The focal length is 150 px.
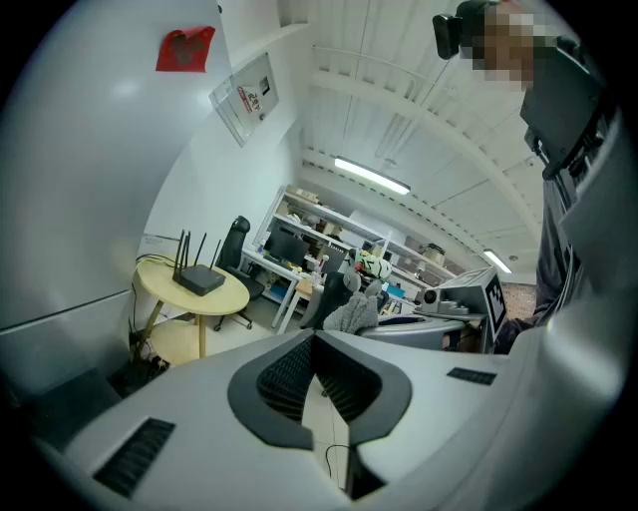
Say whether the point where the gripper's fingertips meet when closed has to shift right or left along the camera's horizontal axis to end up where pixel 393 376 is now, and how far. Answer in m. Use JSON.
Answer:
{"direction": "right", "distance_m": 0.023}

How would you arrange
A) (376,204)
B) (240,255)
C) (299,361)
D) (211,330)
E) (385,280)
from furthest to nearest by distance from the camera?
(376,204), (240,255), (211,330), (385,280), (299,361)

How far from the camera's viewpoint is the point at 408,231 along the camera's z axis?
328.6 centimetres

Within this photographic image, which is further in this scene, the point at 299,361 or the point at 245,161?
the point at 245,161

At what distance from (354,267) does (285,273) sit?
111.1cm

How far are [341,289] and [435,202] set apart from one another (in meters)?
2.921

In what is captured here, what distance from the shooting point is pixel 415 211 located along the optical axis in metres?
3.094

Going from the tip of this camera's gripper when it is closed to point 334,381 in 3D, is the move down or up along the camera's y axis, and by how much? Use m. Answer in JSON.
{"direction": "down", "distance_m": 0.027}

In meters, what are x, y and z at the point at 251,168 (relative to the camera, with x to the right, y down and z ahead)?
(-0.606, -0.790, 1.226)

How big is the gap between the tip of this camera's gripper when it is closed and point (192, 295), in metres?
0.667

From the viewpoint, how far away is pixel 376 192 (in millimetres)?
3174

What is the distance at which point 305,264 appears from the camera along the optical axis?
9.184ft

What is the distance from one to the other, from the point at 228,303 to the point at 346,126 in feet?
8.623

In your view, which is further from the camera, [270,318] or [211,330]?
[270,318]

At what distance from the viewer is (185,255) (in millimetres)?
603

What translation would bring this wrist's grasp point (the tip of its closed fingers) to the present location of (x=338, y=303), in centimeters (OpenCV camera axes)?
(16.1, 34.8, 103.4)

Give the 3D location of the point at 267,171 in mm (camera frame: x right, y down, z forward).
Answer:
(-709, -1181, 1954)

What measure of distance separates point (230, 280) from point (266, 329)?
1.162 meters

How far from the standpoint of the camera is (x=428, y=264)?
2.628 m

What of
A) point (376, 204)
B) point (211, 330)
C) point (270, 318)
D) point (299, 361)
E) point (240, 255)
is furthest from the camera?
point (376, 204)

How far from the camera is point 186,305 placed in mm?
431

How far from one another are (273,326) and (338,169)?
3.176 meters

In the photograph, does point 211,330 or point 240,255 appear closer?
point 211,330

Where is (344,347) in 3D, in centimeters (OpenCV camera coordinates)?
(1.5, 5.3, 7.6)

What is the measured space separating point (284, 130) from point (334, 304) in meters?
1.849

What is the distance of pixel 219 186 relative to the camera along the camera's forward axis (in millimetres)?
967

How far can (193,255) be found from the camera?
0.986 meters
